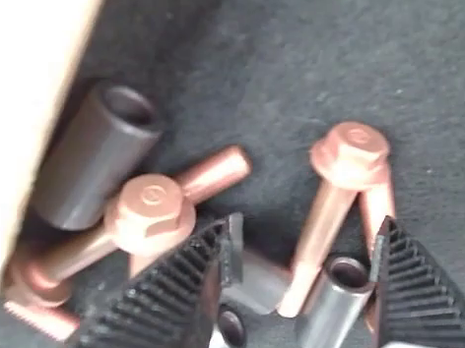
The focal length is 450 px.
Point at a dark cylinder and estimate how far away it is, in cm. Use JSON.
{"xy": [114, 128], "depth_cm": 9.8}
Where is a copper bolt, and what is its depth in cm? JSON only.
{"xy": [150, 218], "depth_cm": 10.8}
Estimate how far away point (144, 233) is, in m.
0.110
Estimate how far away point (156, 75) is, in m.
0.107
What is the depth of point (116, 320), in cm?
8.8
